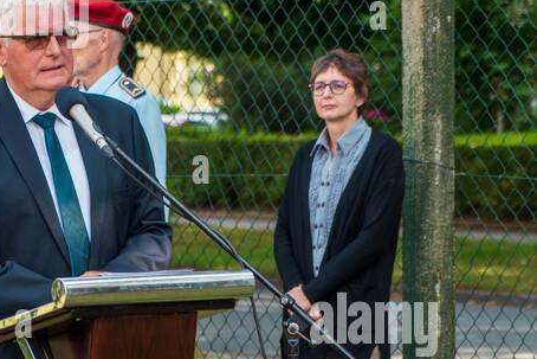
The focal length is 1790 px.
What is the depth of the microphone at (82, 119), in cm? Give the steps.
Edge pixels: (55, 100), (110, 149)
Physical size across the line of sight ≈ 18.2 cm
Size in the image = √((110 − 55)² + (149 − 100)²) = 74 px
Distance from the camera = focal length × physical size ÷ size in the image = 1790 × 18.2 ÷ 74 = 440.2 cm
